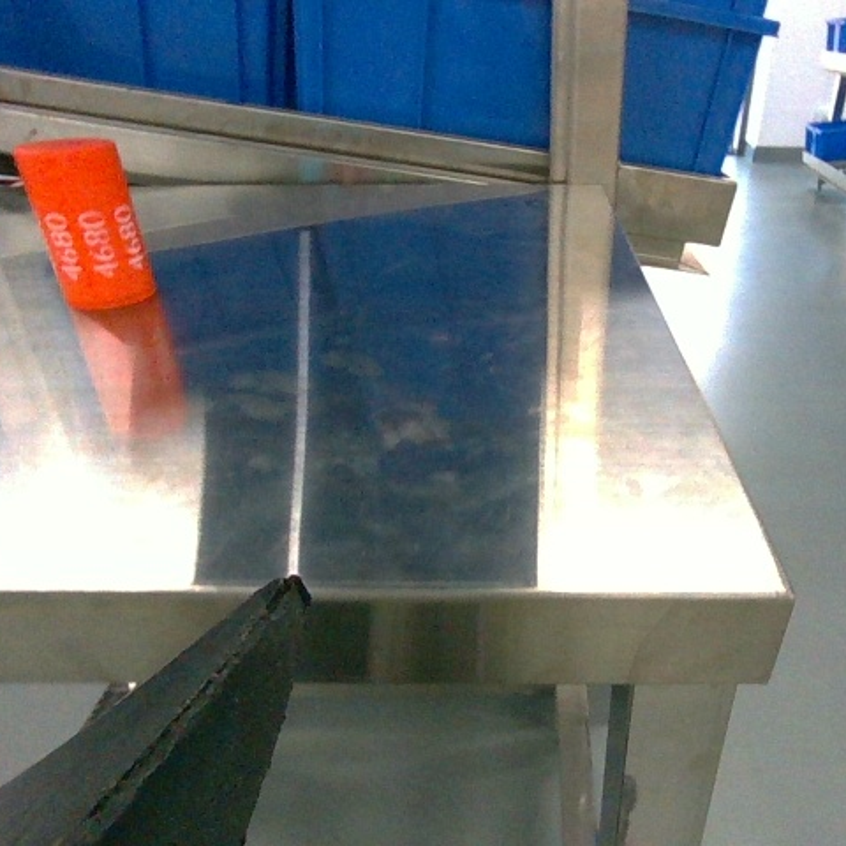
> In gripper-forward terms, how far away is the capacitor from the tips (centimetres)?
29.4
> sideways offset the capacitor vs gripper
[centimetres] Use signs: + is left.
24.0
